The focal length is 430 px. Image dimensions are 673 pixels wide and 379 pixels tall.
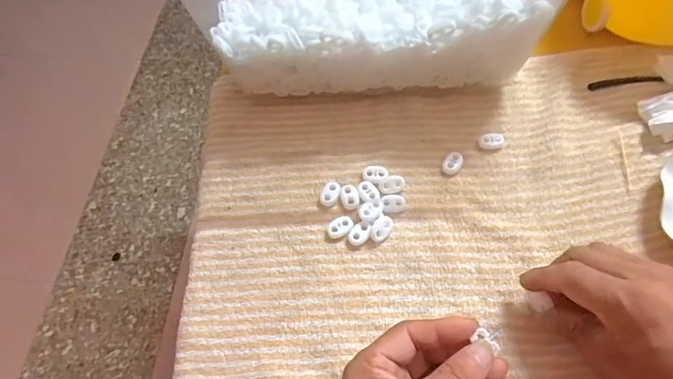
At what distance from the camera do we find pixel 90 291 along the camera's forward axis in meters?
0.87

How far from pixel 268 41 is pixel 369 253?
0.19m

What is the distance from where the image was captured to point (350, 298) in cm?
33.1

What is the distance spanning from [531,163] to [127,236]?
834mm

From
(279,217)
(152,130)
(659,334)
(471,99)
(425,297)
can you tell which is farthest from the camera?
(152,130)

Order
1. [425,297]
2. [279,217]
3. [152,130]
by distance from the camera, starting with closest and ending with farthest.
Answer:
[425,297]
[279,217]
[152,130]

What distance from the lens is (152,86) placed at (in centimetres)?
110.6

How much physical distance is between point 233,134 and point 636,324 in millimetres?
338

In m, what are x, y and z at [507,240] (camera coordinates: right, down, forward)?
(0.139, 0.041, 0.342)

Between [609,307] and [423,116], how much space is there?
0.22 metres

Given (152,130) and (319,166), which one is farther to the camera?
(152,130)

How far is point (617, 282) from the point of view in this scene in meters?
0.24

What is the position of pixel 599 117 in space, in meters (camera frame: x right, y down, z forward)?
(0.240, -0.065, 0.385)

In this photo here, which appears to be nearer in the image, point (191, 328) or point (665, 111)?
point (191, 328)

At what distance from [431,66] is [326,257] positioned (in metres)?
0.18

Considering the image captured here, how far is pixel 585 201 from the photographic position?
35.2 cm

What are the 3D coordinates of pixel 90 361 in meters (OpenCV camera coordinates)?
(-0.453, 0.317, 0.800)

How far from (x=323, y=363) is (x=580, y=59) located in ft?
1.21

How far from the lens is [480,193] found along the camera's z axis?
0.36m

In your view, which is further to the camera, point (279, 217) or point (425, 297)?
point (279, 217)

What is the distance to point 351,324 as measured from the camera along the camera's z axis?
321 millimetres

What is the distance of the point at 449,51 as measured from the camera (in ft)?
1.15

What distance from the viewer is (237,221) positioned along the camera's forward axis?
0.37 m
